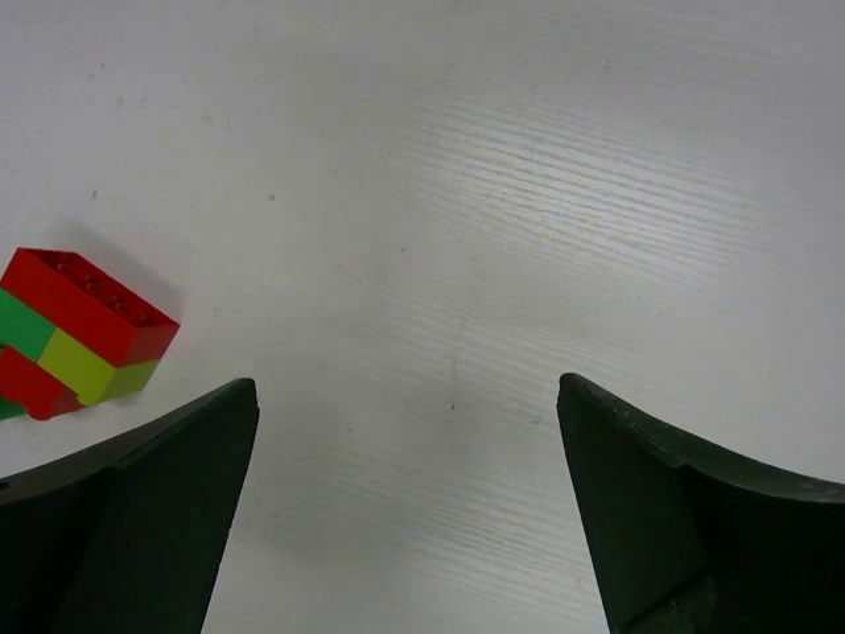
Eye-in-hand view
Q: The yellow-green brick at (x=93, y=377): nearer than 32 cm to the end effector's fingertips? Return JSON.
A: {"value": true}
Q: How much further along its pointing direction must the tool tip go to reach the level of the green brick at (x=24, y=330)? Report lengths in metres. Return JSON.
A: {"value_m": 0.057}
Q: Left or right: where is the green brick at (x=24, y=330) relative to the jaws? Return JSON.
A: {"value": "left"}
